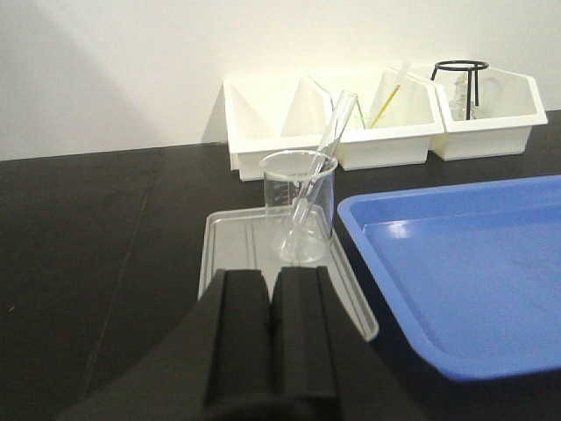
### How far from the camera would you say the surface at [295, 297] is?
roughly 0.099 meters

### Say the depth of the surface at [477, 59].
roughly 0.826 meters

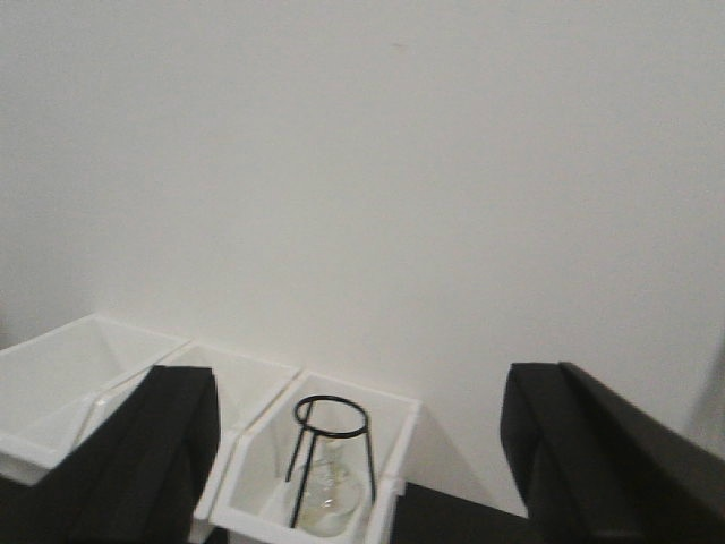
### How far from the camera would you say the surface at [355, 507] is?
roughly 0.618 meters

### Say the depth of the surface at [699, 215].
roughly 0.591 meters

